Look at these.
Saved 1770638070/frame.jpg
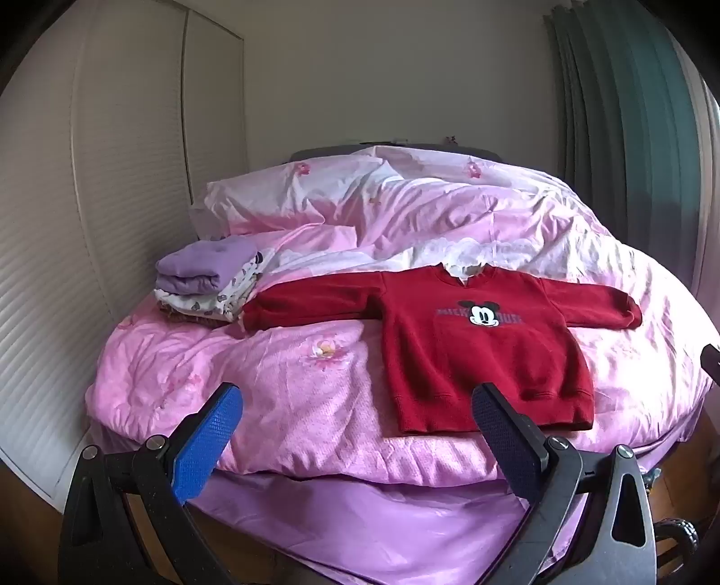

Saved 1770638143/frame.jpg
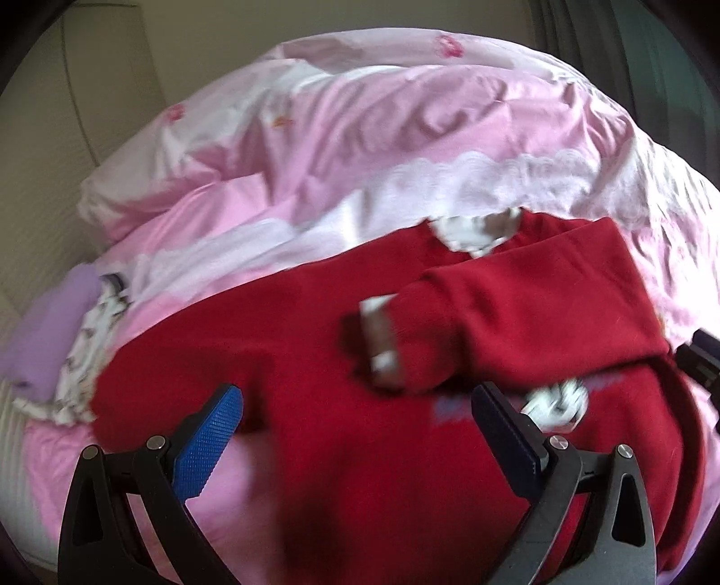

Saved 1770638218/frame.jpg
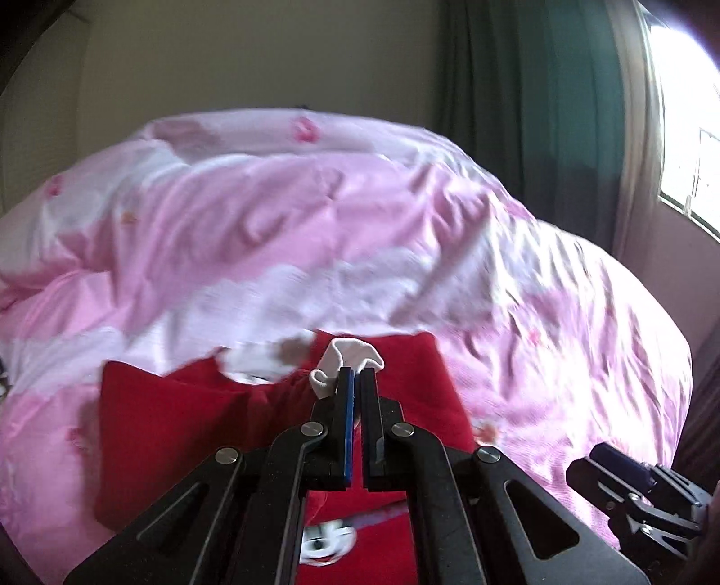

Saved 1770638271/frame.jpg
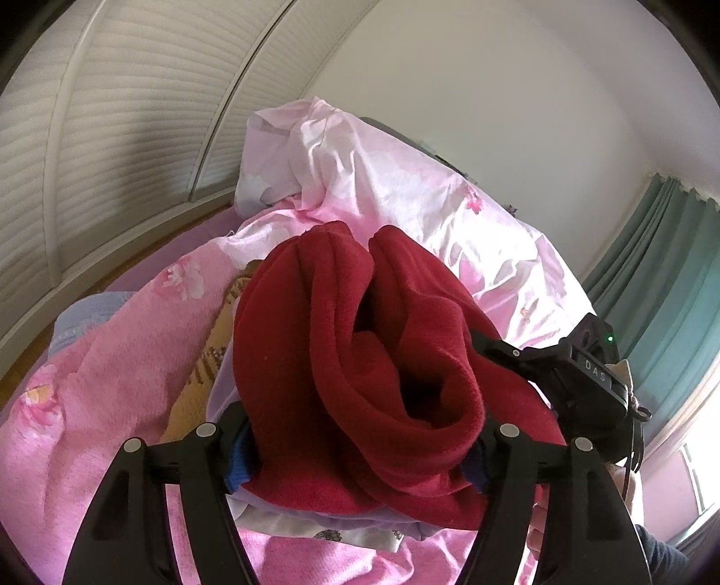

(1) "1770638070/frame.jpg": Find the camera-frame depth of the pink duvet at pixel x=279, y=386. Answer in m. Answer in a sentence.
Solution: Measured from the camera, the pink duvet at pixel x=279, y=386 is 0.365 m away.
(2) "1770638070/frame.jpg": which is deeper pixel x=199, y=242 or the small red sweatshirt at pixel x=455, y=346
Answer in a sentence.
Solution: For pixel x=199, y=242 versus the small red sweatshirt at pixel x=455, y=346, the deeper object is pixel x=199, y=242.
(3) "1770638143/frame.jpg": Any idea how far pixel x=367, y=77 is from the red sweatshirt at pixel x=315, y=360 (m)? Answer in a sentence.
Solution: The estimated distance from the red sweatshirt at pixel x=315, y=360 to pixel x=367, y=77 is 0.452 m.
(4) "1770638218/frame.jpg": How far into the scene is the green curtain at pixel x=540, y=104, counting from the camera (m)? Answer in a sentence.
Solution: The photo places the green curtain at pixel x=540, y=104 at a depth of 1.012 m.
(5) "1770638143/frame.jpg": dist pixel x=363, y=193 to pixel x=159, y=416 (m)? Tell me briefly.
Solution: Pixel x=363, y=193 and pixel x=159, y=416 sit about 0.308 m from each other.
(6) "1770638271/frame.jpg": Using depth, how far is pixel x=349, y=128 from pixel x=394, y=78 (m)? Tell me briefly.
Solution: Between pixel x=349, y=128 and pixel x=394, y=78, the distance is 1.780 m.
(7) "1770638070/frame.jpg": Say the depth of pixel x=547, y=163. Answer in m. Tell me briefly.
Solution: The distance from the camera to pixel x=547, y=163 is 1.973 m.
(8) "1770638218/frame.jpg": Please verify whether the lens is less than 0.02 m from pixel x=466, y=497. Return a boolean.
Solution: False
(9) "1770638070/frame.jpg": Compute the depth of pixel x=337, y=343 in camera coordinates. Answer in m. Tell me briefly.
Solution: The camera is separated from pixel x=337, y=343 by 0.432 m.
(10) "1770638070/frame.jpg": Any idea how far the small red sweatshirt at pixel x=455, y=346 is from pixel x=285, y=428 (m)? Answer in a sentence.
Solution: The small red sweatshirt at pixel x=455, y=346 and pixel x=285, y=428 are 0.266 m apart.
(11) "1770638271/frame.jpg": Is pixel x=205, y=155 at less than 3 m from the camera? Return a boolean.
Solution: True
